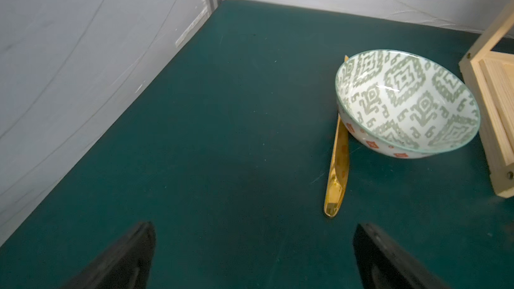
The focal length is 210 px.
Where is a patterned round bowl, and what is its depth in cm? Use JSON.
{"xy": [408, 109], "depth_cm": 23.1}
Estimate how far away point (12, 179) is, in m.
0.220
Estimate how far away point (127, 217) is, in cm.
19.8
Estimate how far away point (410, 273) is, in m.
0.066
